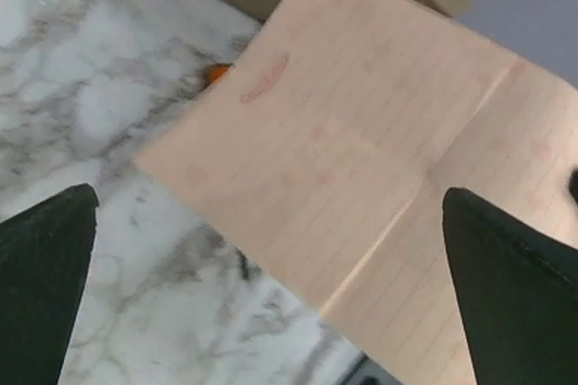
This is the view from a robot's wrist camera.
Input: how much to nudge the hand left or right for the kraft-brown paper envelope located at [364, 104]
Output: I'd say 1.5 inches to the right.
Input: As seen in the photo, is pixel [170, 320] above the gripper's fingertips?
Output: No.
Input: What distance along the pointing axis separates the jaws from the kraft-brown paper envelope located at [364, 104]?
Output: The kraft-brown paper envelope located at [364, 104] is 3.5 inches ahead.
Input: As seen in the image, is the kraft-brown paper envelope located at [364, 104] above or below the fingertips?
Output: The kraft-brown paper envelope located at [364, 104] appears above the fingertips in the image.
